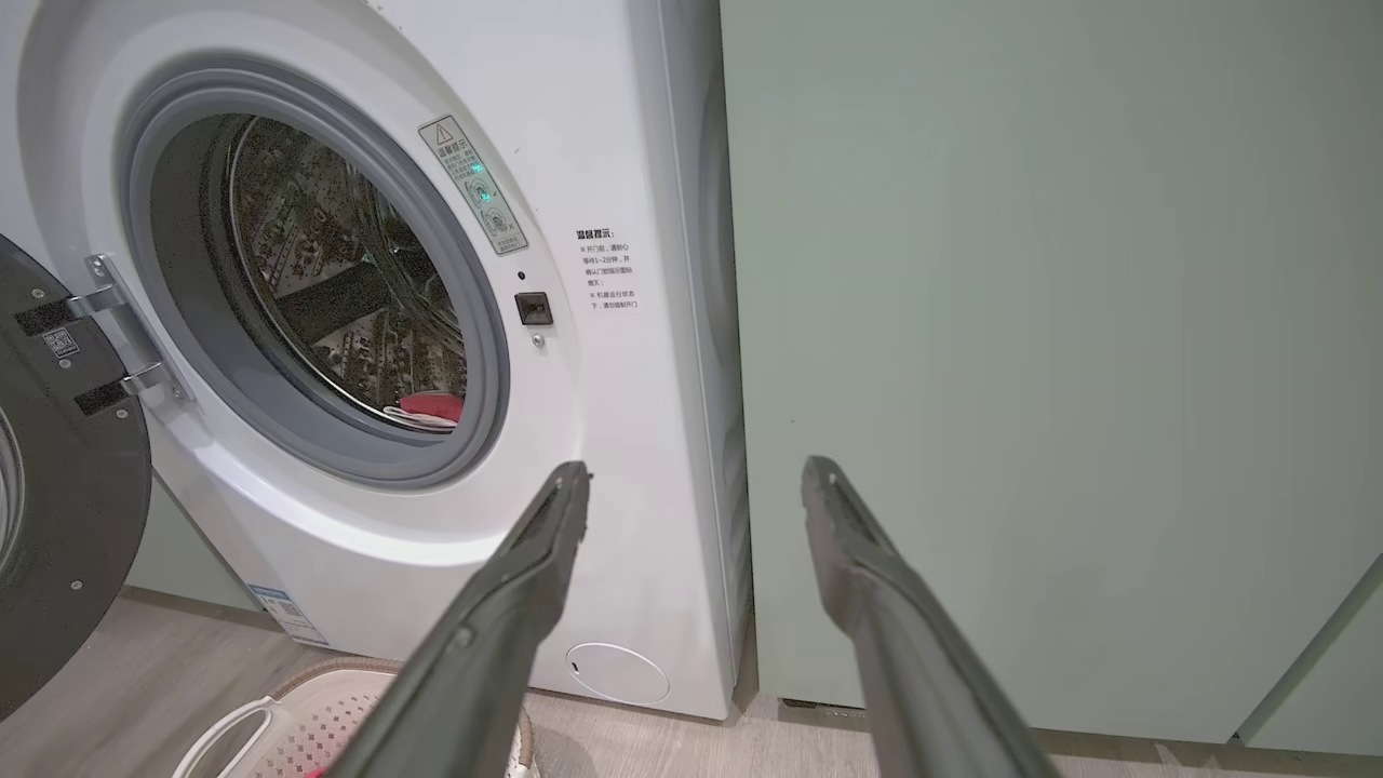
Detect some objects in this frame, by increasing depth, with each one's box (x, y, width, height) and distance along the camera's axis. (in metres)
- light green cabinet: [722, 0, 661, 741]; 0.262 m
- white washing machine: [0, 0, 749, 719]; 0.345 m
- pink laundry basket: [173, 658, 366, 120]; 0.512 m
- red cloth: [400, 393, 62, 28]; 0.538 m
- light green cabinet: [126, 478, 135, 133]; 0.633 m

